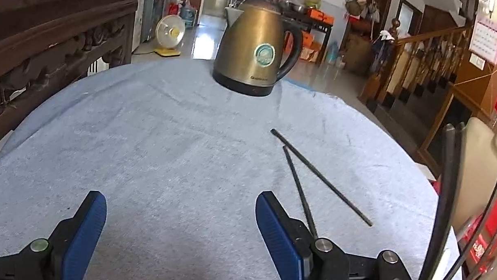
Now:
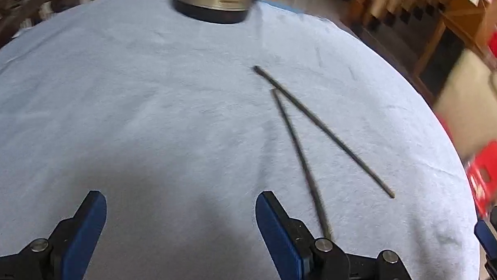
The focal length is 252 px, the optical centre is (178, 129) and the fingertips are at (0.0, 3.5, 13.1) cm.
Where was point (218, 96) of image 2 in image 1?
[245, 146]
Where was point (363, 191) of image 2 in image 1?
[345, 217]
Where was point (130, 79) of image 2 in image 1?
[183, 126]
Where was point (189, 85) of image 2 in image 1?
[225, 136]
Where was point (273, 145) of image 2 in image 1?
[280, 181]
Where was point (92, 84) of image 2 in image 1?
[155, 125]
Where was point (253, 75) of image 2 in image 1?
[270, 135]
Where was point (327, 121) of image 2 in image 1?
[322, 171]
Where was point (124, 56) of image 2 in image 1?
[178, 110]
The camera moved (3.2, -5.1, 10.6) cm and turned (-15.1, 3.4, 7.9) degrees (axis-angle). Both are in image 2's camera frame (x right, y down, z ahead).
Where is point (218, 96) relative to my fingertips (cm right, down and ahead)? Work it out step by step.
Same point in image 1: (245, 146)
Lens distortion: small
Corrected for the turn = (245, 146) rotated by (15.1, -3.4, -7.9) degrees = (228, 71)
Shift in y = 71 - 96 = -25 px
Pixels from centre = 71 - 129 = -58 px
Depth = (focal length * move down - pixels from centre * move ahead) / shift = (252 * (-5.1) - (-58) * 10.6) / (-25) = (-1285.2 - (-614.8)) / (-25) = -670.4 / (-25) = 26.8 cm
Right of the camera = (x - centre x) * depth / focal length = (218 - 178) * 26.8 / 252 = 4.3 cm
Down from the camera = (y - centre y) * depth / focal length = (96 - 129) * 26.8 / 252 = -3.5 cm
Offset = (right, down, depth) - fingertips = (4.3, -3.5, 26.8) - (0.0, 3.5, 13.1) = (4.3, -7.0, 13.7) cm
Between the fingers? no
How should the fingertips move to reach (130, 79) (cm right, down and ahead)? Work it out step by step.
Same point in image 1: (183, 126)
Lens distortion: small
Corrected for the turn = (183, 126) rotated by (15.1, -3.4, -7.9) degrees = (163, 58)
Shift in x = 163 - 130 = 33 px
Pixels from centre = 163 - 178 = -15 px
Depth = (focal length * move right - pixels from centre * move ahead) / shift = (252 * 3.2 - (-15) * 10.6) / 33 = (806.4 - (-159)) / 33 = 965.4 / 33 = 29.3 cm
Right of the camera: about -5.7 cm
Down from the camera: about -6.0 cm
Offset = (right, down, depth) - fingertips = (-5.7, -6.0, 29.3) - (0.0, 3.5, 13.1) = (-5.7, -9.5, 16.2) cm
Between the fingers? no
